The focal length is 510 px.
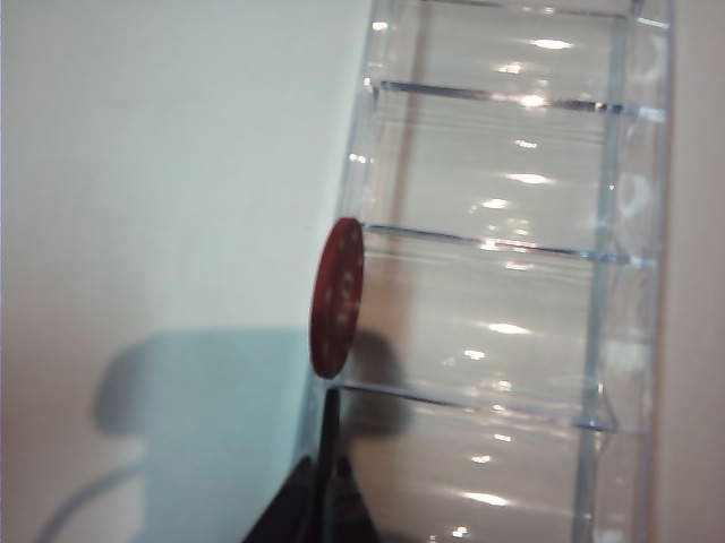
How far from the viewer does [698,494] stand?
5.10 inches

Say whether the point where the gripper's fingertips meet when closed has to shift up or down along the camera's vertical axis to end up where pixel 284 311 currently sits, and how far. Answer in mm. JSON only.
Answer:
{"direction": "up", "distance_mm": 27}

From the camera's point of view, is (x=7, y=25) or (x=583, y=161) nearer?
(x=583, y=161)

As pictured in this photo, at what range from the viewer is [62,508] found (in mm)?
137

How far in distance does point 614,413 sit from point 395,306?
0.207 feet

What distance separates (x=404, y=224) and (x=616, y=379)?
70mm

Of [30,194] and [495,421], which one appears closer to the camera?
[495,421]

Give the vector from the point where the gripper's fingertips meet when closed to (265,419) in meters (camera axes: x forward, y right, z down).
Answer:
(0.044, -0.019, 0.002)

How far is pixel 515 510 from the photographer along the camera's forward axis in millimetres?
131

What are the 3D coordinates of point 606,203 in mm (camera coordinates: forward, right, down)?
(145, 66, -20)

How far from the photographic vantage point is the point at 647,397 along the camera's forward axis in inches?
5.30

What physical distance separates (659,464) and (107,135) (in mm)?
181

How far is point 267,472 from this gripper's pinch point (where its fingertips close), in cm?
4.7

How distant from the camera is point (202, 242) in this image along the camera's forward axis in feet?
0.491

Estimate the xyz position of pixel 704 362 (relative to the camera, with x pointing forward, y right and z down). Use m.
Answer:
(0.136, 0.087, 0.024)

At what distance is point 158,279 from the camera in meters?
0.148

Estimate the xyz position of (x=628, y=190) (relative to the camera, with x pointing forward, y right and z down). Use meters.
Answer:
(0.145, 0.072, -0.023)

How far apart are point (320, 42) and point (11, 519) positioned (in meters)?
0.161

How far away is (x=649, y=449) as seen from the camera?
0.433 feet

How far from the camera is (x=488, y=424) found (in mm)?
135

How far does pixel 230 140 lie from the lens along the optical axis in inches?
6.11

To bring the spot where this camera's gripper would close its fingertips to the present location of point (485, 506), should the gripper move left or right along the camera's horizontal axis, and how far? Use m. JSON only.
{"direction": "right", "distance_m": 0.038}

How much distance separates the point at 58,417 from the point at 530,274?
13.6cm

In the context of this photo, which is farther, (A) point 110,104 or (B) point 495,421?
(A) point 110,104

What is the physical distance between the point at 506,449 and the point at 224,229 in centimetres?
9.9
